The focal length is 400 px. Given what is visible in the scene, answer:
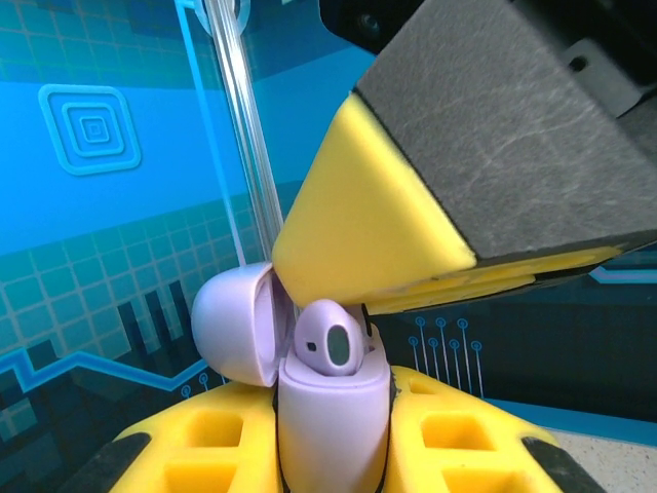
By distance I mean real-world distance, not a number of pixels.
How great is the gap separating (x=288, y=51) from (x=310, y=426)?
713mm

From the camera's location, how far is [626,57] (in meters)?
0.063

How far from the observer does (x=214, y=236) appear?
695 mm

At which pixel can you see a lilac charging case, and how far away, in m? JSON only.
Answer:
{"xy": [334, 421], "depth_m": 0.066}

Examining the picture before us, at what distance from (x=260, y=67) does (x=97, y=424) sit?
0.615 meters

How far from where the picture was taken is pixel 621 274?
0.522 meters

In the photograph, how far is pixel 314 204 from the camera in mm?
74

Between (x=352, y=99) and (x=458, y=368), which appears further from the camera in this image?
(x=458, y=368)

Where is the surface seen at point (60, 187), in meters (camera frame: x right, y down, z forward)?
(-0.337, -0.073, 0.497)

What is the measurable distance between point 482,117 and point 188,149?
2.191 feet

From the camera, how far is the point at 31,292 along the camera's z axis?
0.464m

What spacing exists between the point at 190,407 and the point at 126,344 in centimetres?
56.0

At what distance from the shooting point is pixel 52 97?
494mm

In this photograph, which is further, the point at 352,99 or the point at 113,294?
the point at 113,294

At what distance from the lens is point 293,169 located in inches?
29.21

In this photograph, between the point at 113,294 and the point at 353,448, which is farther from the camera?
the point at 113,294

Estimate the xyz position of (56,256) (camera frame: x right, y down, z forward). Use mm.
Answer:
(-336, 13, 489)

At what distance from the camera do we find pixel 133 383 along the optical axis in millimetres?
560
